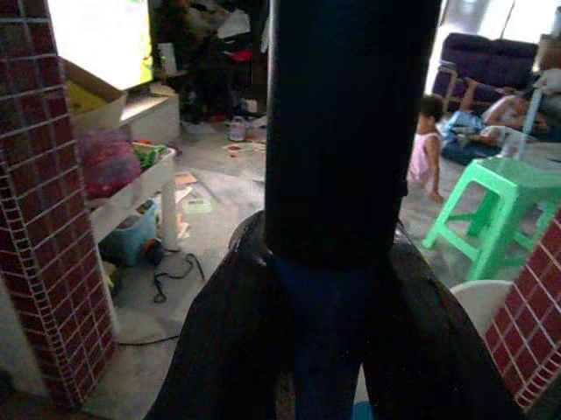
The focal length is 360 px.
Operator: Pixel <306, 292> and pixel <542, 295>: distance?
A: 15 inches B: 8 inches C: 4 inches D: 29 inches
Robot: D
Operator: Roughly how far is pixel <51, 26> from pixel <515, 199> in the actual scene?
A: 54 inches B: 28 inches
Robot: A
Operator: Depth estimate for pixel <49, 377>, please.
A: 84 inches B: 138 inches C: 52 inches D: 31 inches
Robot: D
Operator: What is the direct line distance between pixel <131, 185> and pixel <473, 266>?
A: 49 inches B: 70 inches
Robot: A
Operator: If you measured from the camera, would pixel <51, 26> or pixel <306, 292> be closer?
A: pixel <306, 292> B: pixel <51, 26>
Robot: A
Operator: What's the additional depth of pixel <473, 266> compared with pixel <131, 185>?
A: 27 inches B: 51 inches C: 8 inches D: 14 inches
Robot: D
